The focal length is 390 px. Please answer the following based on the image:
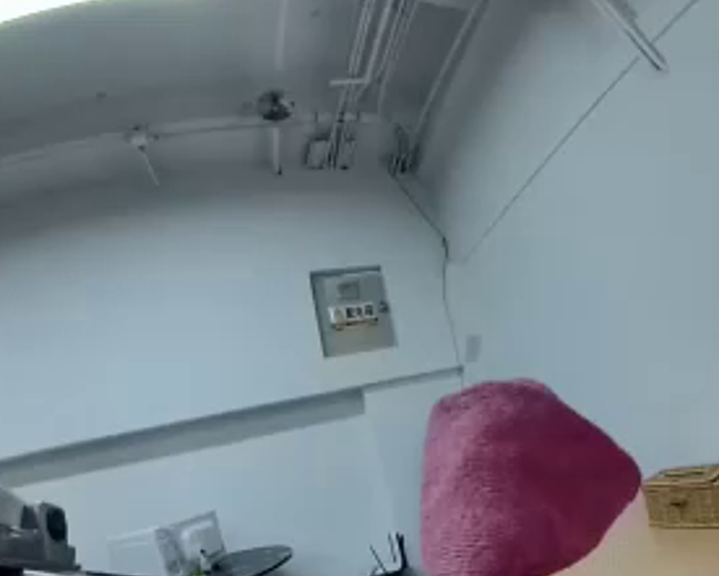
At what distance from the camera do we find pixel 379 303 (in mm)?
2680

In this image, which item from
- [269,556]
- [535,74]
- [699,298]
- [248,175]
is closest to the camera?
[699,298]

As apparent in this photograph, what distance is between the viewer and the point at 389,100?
8.816ft

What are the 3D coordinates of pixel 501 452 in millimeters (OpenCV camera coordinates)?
(39, 46, 99)

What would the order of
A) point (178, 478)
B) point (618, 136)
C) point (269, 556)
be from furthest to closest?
point (178, 478) → point (269, 556) → point (618, 136)

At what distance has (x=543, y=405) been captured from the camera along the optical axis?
106 millimetres

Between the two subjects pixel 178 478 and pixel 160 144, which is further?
pixel 160 144

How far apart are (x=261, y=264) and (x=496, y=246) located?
1.47m

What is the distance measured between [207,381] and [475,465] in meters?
2.38

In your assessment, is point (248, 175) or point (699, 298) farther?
point (248, 175)

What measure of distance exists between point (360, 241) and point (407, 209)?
1.555ft

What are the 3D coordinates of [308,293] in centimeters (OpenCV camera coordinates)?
(-32.6, 3.0, 260.9)

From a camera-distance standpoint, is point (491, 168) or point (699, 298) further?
point (491, 168)

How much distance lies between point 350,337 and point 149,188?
1.74 meters

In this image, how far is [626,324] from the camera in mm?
1276

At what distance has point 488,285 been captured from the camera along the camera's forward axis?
7.626ft

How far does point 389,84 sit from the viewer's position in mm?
2575

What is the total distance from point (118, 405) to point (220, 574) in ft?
3.84

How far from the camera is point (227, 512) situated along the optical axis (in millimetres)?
1994

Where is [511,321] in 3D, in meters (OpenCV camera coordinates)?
(0.846, 0.168, 2.088)

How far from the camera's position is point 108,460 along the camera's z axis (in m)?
2.02

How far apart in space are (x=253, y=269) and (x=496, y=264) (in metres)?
1.51

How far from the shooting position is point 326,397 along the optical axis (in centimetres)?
234.3
